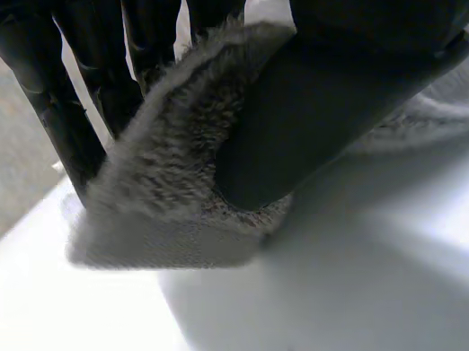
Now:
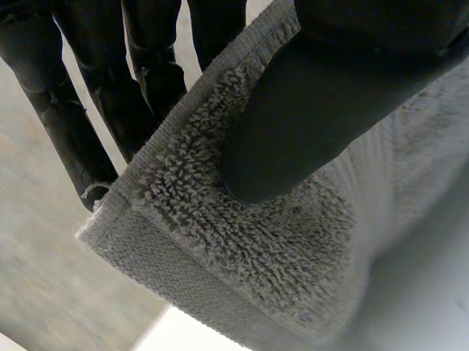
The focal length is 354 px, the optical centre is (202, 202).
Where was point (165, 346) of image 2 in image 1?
[43, 218]
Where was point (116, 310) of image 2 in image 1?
out of view
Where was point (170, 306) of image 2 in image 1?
[61, 181]
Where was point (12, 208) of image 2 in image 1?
out of view
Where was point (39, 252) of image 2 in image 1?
out of view
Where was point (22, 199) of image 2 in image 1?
out of view
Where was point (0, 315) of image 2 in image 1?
out of view
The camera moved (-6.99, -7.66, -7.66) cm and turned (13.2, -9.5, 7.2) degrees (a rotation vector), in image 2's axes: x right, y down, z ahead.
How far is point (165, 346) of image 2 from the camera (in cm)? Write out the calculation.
Match in image 1: (43, 218)
Lens distortion: small
Without the rotation = (43, 218) rotated by (-13.2, 9.5, -7.2) degrees = (112, 315)
Shift in x = 112 - 165 = -53 px
Pixels from centre = 112 - 202 = -90 px
Depth = (focal length · move right - pixels from centre · move ahead) / shift = (354 · (-6.99) - (-90) · (-7.66)) / (-53) = (-2474.46 - 689.4) / (-53) = -3163.86 / (-53) = 59.7 cm
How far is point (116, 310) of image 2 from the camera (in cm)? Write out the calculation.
Match in image 1: out of view, so can't triangulate
Depth by eye ≈ 69.3 cm
